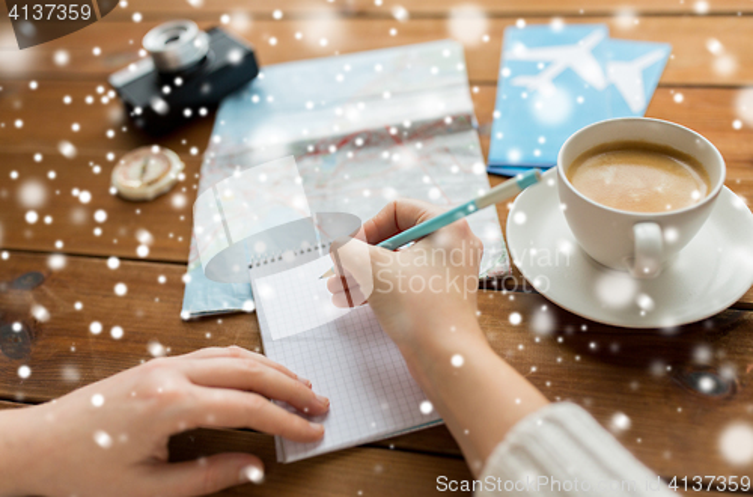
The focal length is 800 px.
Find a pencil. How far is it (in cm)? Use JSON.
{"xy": [460, 211], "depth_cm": 47.6}
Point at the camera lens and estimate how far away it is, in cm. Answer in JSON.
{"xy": [176, 45], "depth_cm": 65.7}
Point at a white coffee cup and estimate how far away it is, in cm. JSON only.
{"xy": [636, 228], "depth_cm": 45.7}
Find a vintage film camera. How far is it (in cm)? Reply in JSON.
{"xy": [182, 74], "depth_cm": 67.4}
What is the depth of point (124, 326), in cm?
54.3
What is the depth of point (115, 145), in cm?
67.6
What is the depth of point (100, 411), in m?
0.45
